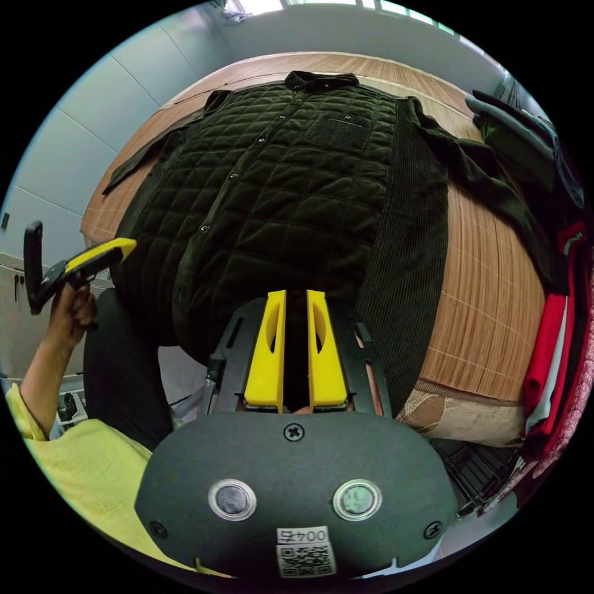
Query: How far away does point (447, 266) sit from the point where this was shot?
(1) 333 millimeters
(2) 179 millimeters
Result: 2
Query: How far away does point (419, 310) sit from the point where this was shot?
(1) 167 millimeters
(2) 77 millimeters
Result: 1
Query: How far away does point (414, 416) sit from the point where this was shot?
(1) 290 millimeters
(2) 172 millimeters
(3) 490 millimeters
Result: 2
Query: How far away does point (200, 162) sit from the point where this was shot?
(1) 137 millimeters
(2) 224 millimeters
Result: 2
